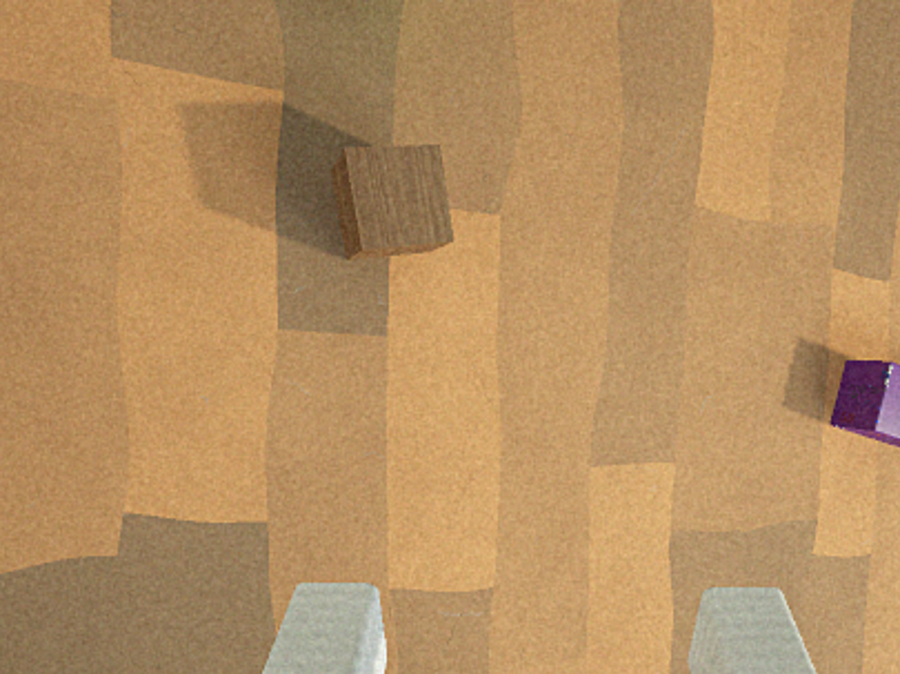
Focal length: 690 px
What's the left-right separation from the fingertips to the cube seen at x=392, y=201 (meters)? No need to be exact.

left: 0.05 m

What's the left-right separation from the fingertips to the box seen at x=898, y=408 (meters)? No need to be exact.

right: 0.21 m

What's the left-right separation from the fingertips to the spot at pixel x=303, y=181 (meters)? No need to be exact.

left: 0.09 m

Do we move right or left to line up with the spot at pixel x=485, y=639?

left

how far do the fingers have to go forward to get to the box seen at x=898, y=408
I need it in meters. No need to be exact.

0.27 m

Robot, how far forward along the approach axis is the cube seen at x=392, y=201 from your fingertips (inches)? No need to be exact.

8 in

